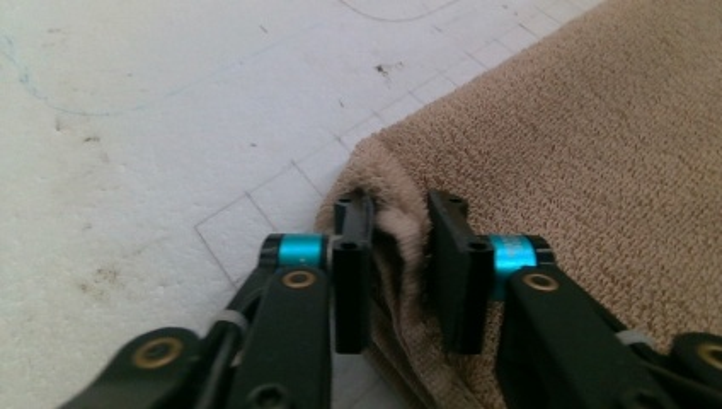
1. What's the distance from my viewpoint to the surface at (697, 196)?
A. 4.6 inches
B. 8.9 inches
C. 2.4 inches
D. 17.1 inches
A.
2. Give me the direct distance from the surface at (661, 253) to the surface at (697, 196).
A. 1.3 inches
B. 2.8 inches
A.
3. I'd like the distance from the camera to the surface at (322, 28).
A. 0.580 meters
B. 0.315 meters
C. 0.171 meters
C.
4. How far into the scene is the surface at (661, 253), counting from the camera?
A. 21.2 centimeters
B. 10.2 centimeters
B.
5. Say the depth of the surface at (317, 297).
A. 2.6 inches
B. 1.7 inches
A.
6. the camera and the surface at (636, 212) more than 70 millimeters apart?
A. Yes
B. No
A.
